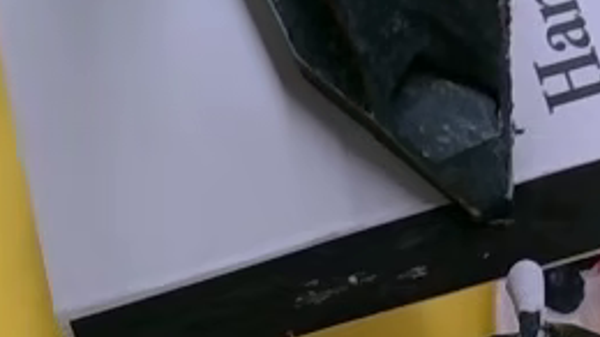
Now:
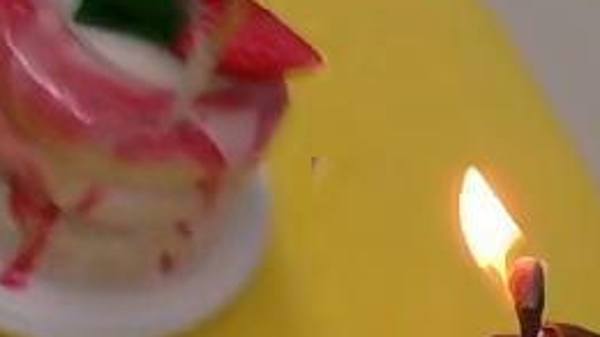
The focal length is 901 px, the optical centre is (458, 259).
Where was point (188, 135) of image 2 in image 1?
out of view
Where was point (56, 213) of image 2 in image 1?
out of view
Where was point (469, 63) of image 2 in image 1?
out of view
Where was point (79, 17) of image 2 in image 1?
out of view
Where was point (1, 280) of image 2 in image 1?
out of view
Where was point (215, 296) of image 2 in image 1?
out of view
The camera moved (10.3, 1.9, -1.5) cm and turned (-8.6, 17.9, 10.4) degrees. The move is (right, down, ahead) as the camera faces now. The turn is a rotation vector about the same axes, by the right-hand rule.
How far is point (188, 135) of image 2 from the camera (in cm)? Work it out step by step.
Same point in image 1: out of view, so can't triangulate
Depth ≈ 20.9 cm
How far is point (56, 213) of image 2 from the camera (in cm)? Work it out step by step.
Same point in image 1: out of view, so can't triangulate
Depth ≈ 21.4 cm
